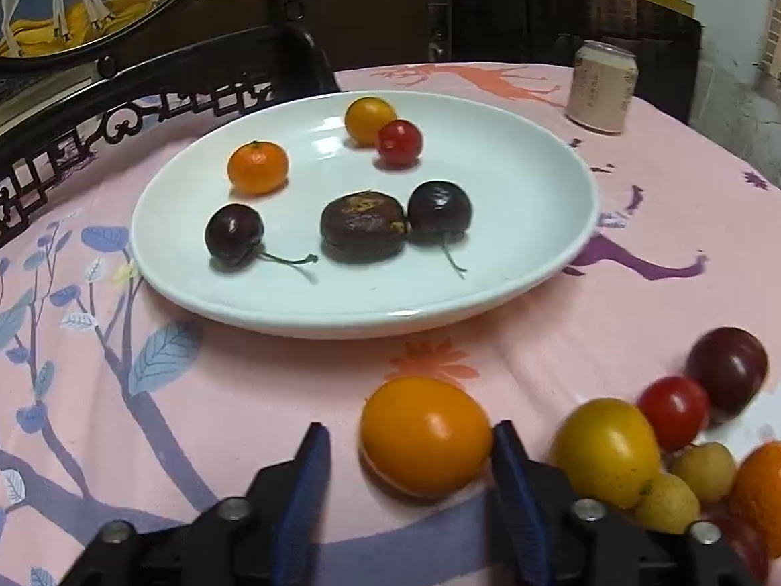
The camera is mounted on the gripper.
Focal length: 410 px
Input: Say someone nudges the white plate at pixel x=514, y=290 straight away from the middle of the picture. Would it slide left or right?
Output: right
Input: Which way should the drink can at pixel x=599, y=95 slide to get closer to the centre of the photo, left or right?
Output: left
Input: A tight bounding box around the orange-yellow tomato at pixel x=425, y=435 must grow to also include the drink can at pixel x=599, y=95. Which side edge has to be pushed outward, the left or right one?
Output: right
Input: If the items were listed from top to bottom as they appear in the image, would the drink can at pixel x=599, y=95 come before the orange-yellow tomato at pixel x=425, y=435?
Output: yes
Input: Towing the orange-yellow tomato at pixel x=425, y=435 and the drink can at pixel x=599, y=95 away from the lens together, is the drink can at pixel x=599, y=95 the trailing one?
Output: no
